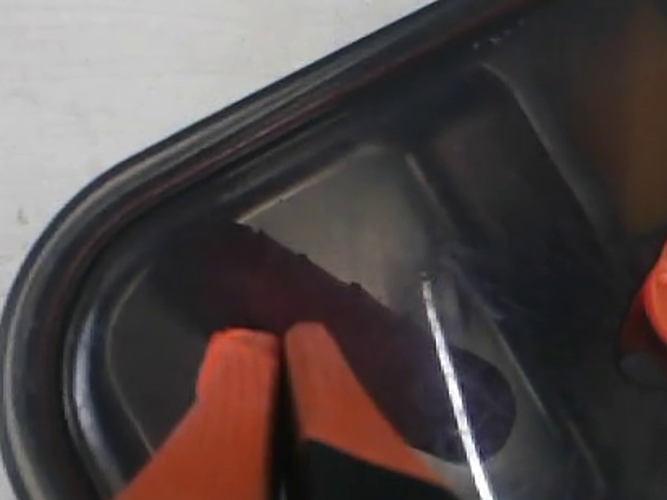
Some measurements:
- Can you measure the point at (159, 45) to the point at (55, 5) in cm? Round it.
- 3 cm
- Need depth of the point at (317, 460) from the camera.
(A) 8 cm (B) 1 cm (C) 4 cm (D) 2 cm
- A
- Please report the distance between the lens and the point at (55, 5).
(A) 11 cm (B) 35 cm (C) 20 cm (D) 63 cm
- C
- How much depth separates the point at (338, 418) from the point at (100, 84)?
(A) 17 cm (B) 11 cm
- B
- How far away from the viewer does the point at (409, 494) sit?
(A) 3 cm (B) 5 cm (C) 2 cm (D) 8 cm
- D
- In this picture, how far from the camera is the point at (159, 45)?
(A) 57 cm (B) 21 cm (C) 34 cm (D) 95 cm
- B
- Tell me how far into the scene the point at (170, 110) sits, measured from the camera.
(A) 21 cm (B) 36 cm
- A
